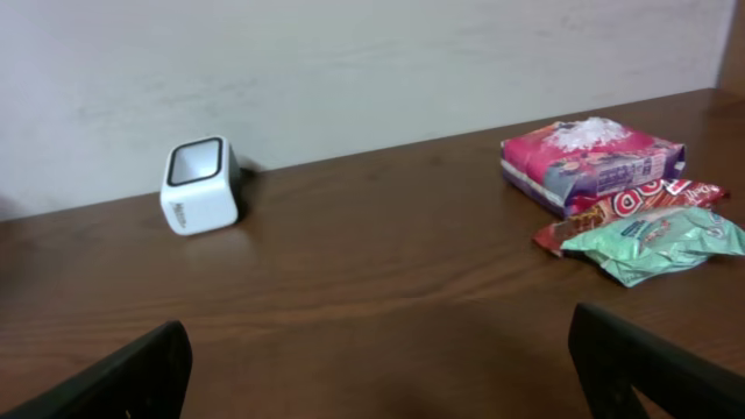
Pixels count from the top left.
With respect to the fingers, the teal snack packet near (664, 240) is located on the right.
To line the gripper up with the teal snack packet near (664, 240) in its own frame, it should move 22.6 cm to the right and 7.1 cm down.
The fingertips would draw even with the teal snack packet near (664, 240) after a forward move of 18.2 cm.
